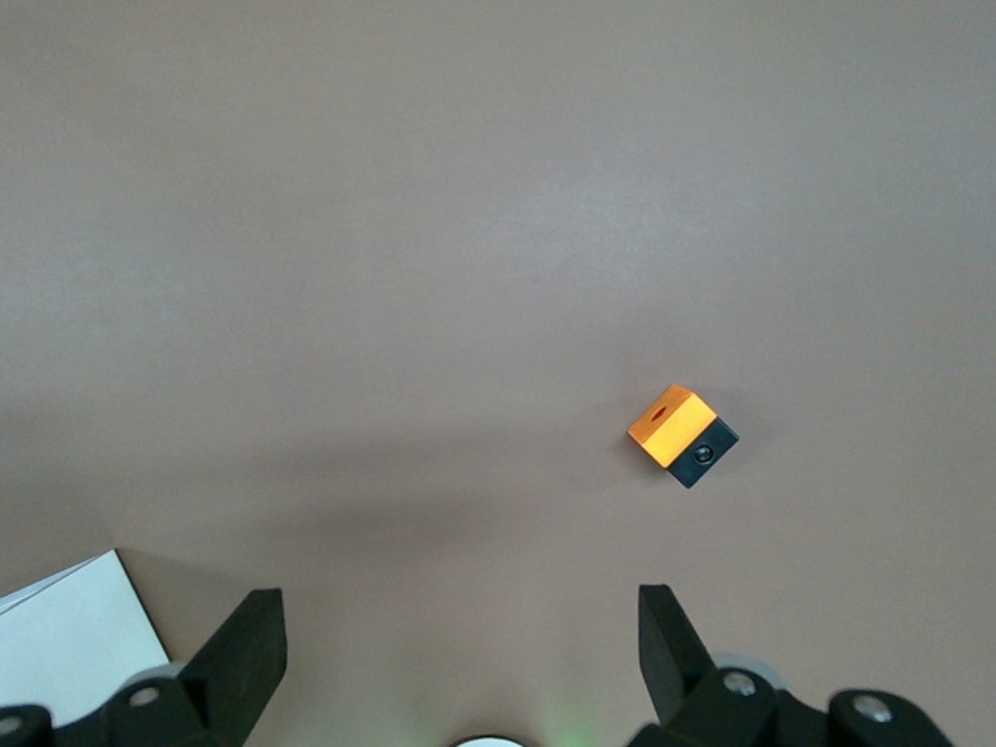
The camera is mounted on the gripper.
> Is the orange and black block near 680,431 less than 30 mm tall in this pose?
no
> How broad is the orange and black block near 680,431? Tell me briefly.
Edge to edge, the orange and black block near 680,431 spans 85 mm.
